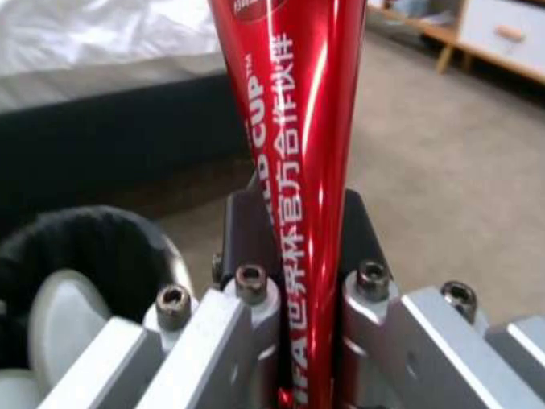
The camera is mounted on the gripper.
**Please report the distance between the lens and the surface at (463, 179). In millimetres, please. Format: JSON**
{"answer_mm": 1367}

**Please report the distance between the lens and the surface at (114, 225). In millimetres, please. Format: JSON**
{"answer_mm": 424}

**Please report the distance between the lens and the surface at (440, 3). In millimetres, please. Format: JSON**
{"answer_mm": 2161}

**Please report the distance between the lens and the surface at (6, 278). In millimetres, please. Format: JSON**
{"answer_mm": 411}

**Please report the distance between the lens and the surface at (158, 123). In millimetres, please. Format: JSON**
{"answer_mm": 814}

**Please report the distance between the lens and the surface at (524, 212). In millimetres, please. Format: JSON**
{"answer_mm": 1258}

